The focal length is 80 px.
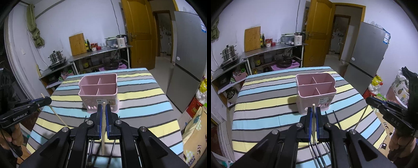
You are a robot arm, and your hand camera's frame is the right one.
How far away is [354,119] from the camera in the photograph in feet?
1.076

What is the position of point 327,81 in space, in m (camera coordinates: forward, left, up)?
(0.342, -0.062, 0.032)

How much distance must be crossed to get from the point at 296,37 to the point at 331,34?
8.340 feet

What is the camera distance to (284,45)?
117.4 centimetres

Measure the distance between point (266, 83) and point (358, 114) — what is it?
55.6 cm

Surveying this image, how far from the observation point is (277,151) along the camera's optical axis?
4.5cm

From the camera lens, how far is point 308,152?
0.211 meters

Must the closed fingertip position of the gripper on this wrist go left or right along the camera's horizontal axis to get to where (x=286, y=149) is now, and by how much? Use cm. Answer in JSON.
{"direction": "left", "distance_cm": 2.0}

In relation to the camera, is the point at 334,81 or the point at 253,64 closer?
the point at 334,81

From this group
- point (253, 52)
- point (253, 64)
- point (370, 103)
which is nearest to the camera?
point (370, 103)

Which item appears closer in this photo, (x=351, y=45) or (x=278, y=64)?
(x=278, y=64)

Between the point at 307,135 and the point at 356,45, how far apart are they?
4.308 feet

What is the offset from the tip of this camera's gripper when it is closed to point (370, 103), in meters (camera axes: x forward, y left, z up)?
(0.019, -0.132, 0.001)

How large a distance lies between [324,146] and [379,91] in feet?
4.824

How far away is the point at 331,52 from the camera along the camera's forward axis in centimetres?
343.0

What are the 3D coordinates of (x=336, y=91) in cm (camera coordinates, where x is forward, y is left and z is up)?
(29.7, -8.6, -1.3)

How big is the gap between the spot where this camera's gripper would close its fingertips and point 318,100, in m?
0.162

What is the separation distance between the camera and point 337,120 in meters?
0.319

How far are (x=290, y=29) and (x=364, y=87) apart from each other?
1.846m

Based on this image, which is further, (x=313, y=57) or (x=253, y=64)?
(x=313, y=57)

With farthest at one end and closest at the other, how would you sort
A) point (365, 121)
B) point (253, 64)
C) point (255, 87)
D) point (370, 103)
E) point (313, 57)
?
point (313, 57) > point (253, 64) > point (255, 87) > point (365, 121) > point (370, 103)

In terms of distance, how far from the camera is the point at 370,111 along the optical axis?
36.8cm

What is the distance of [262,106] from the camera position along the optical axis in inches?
12.28

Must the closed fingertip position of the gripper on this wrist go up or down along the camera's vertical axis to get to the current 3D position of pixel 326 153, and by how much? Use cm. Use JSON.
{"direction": "down", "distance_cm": 19.7}

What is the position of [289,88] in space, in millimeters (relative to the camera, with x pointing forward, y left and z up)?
(426, 134, 3)

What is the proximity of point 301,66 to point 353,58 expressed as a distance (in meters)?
1.028

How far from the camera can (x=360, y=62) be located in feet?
3.371
